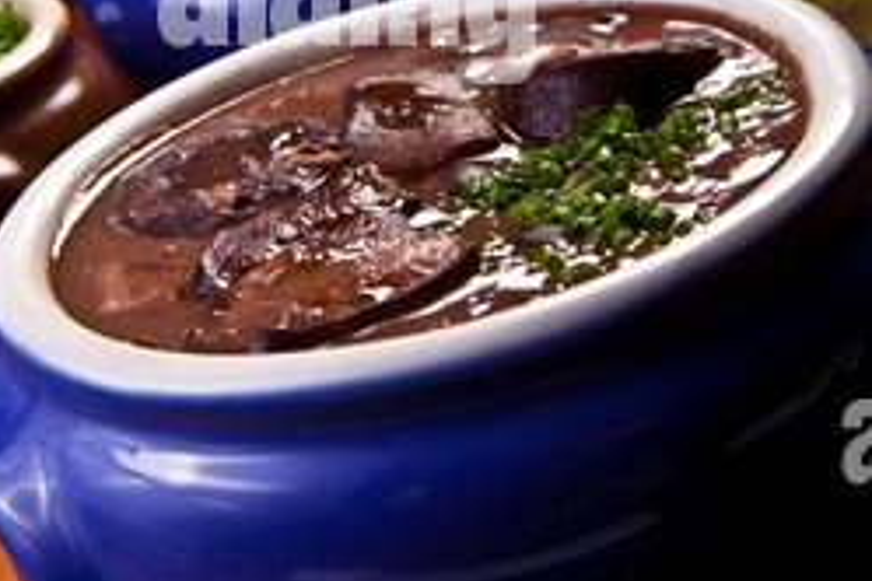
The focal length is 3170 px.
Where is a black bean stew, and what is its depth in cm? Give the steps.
Pixel: (425, 187)
Edge pixels: (54, 278), (796, 89)
Span in pixels = √((796 − 54)² + (278 − 89)²) = 766 px
Physical span ≈ 13.6 cm
Depth = focal length × physical span / span in pixels = 3170 × 13.6 / 766 = 56.3 cm
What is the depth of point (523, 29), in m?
0.61
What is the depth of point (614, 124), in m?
0.56
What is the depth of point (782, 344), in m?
0.50
